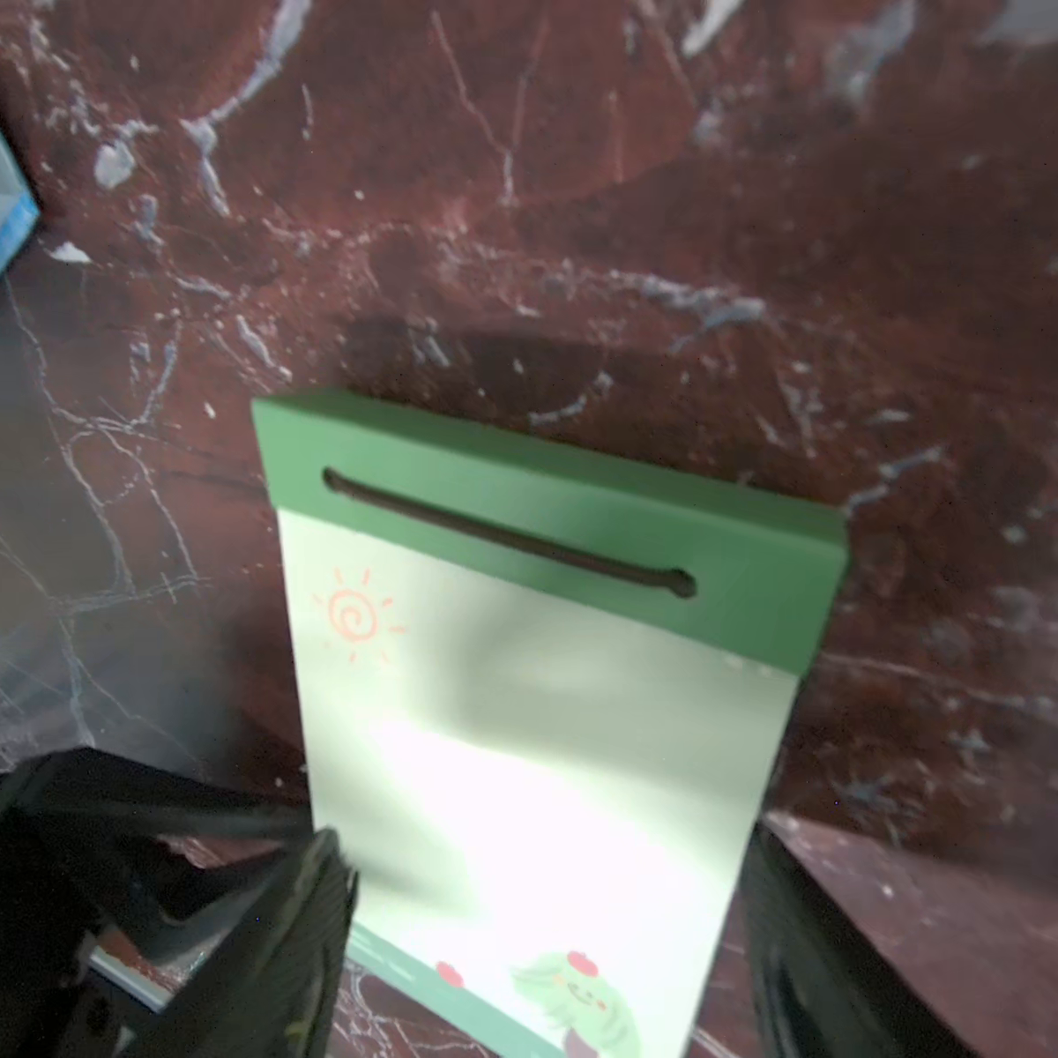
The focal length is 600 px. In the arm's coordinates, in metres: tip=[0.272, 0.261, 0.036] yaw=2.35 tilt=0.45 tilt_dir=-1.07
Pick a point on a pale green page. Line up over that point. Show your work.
Pale green page: pixel (543, 747)
Where the gripper would land: (565, 813)
Offset right in the picture ≈ -0.004 m
Offset up in the picture ≈ 0.012 m
Picture right, in the arm's axes = (cos(yaw), sin(yaw)) = (cos(2.35), sin(2.35)) = (-0.703, 0.711)
Picture up, in the arm's axes = (-sin(yaw), cos(yaw)) = (-0.711, -0.703)
Move = offset right × picture right + offset up × picture up = -0.004 × (-0.703, 0.711) + 0.012 × (-0.711, -0.703) = (-0.006, -0.011) m
Goal = tip + move = (0.272, 0.261) + (-0.006, -0.011) = (0.266, 0.250) m
Length of the move = √((-0.006)² + (-0.011)²) = 0.013 m
Already lined up (within 0.02 m)? 0.013 < 0.02, so yes
